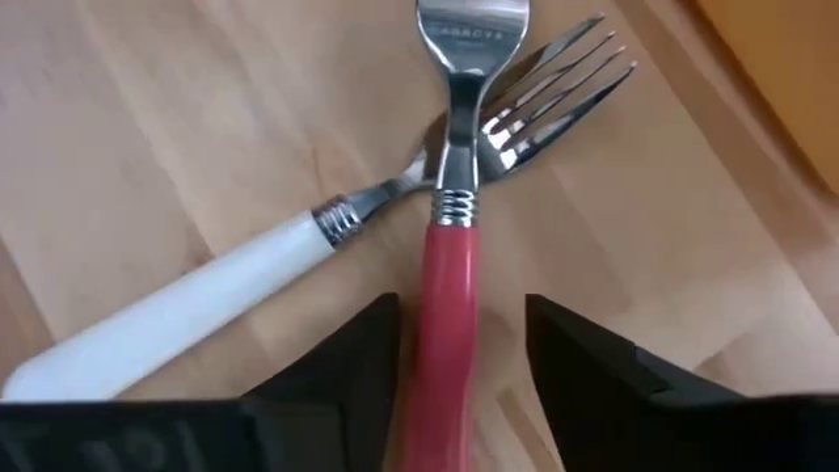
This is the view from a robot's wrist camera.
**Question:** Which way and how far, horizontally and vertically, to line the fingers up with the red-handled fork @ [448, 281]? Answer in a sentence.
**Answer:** To center the red-handled fork @ [448, 281] on the tool axis, the gripper moves 0.6 cm to the left and 1.3 cm up.

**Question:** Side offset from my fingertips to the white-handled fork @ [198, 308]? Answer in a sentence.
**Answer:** With respect to the gripper tips, the lateral displacement of the white-handled fork @ [198, 308] is 6.5 cm to the left.

